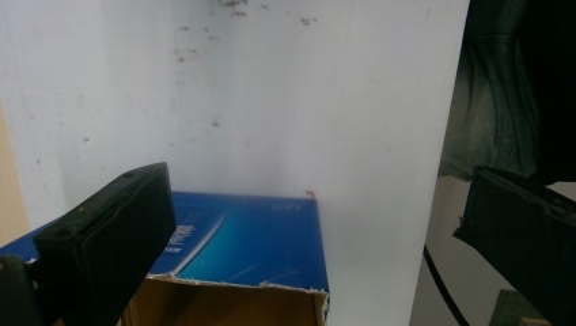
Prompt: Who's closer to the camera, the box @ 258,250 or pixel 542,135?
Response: the box @ 258,250

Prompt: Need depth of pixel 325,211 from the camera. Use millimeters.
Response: 358 millimeters

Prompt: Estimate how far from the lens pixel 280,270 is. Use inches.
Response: 8.4 inches

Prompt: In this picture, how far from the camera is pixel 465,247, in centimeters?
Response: 108.9 centimeters

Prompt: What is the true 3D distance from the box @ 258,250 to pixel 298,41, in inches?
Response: 8.4 inches

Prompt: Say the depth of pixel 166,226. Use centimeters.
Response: 8.9 centimeters

